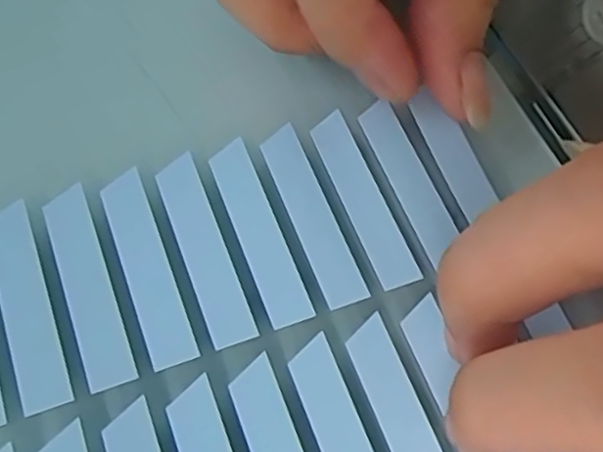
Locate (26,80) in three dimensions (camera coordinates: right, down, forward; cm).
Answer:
(-24.7, -13.1, 60.4)

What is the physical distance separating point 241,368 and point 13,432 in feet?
0.14

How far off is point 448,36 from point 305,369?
0.07 m

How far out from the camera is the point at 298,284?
0.441 feet

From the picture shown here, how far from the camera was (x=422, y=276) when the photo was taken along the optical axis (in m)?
0.14

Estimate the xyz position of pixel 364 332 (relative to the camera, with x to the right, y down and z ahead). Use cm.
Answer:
(1.2, 2.0, 13.1)

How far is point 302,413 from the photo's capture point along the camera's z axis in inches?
4.89

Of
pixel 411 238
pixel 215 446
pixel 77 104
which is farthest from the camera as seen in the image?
pixel 77 104

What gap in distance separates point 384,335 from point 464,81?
56mm

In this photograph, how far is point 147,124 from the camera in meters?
0.69

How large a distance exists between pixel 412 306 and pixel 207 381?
0.04 m

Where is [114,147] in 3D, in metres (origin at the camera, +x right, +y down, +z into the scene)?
(-0.194, -0.082, 0.697)

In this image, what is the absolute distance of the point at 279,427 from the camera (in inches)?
4.82

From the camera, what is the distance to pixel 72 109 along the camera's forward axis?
64.5 centimetres

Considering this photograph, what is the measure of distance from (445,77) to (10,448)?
11.0 cm

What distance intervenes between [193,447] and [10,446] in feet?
0.10

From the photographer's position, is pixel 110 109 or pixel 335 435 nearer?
pixel 335 435

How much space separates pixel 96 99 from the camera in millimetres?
640

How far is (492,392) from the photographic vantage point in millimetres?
95

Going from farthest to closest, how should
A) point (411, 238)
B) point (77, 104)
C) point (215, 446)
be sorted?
point (77, 104) → point (411, 238) → point (215, 446)

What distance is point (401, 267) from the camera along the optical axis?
137 millimetres

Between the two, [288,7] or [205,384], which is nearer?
[205,384]

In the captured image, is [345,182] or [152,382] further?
[345,182]
